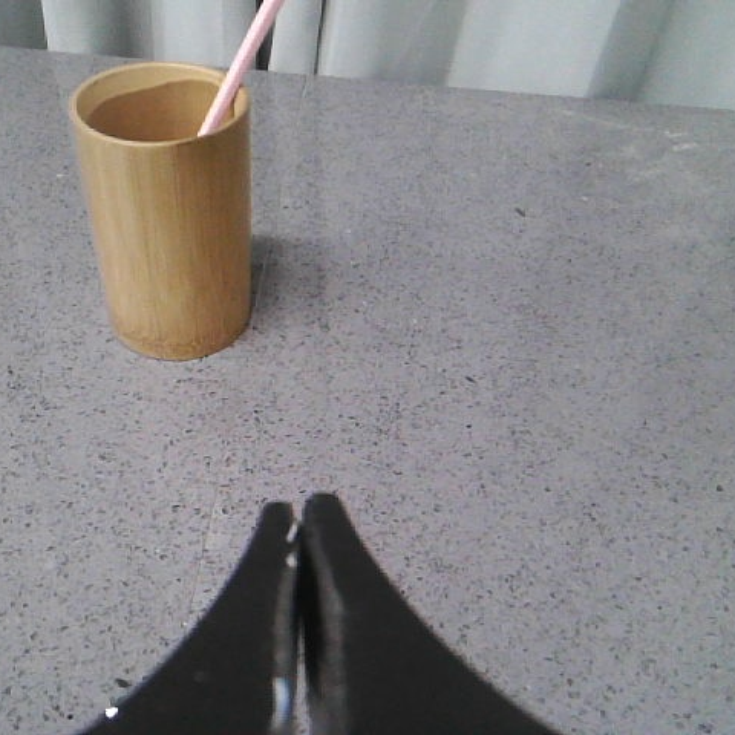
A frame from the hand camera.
As viewed from the wrist camera, by how much is the pale pink chopstick above or below the gripper's line? Measure in cm. Count up as positive. +7.6
What do the fingertips have to move, sideways, up/down and forward/back, to reach the bamboo holder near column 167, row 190? Measure in cm. Positive means right and up and forward. -6.1, +2.1, +23.2
how far left or right do the fingers have to go to be in line with the pale pink chopstick
Measure in cm. Count right as positive. -2.8
how far do the fingers have to go forward to get to the pale pink chopstick
Measure in cm. 27.3
